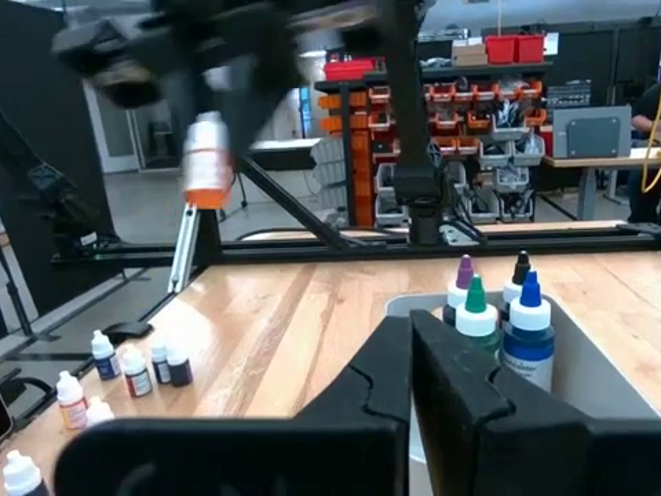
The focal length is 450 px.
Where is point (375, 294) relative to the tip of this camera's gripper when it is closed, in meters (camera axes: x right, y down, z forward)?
(0.041, 0.042, 0.478)

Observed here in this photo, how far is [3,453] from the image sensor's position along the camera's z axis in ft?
1.190

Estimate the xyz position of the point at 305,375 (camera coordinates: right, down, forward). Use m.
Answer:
(-0.023, 0.120, 0.424)

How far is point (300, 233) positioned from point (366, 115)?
1.702 meters

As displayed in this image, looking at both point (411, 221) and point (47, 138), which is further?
point (47, 138)

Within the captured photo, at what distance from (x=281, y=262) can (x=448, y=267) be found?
267mm

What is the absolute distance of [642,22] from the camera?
3.428 metres

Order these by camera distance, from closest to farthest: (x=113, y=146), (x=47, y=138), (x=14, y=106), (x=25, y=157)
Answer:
(x=25, y=157), (x=14, y=106), (x=47, y=138), (x=113, y=146)

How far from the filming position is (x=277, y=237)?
83.0 cm

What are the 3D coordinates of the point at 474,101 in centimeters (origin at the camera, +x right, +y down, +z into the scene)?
(67.2, -68.2, 203.2)

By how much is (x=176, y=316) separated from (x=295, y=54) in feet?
1.368

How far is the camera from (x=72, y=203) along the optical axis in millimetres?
757

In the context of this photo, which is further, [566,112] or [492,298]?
[566,112]

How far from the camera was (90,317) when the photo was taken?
103.72 inches

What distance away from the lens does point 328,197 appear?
282.6 cm

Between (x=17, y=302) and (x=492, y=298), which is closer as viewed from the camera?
(x=492, y=298)

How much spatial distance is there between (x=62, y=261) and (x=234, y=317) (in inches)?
16.60

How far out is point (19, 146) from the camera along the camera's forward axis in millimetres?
659

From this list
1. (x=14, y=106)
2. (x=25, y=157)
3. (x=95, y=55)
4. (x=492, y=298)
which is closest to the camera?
(x=95, y=55)

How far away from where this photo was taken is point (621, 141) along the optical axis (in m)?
1.935

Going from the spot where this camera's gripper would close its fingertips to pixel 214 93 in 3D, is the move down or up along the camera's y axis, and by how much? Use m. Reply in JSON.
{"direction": "up", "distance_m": 0.096}

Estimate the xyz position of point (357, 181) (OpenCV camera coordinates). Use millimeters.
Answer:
(161, -386, 2590)

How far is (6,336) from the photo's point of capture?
2431mm

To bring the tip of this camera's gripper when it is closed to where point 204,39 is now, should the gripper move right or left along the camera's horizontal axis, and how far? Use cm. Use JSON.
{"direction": "left", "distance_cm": 8.4}

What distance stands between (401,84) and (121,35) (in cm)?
42.0

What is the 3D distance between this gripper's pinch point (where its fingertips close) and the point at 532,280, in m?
0.225

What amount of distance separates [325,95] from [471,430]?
268.1 cm
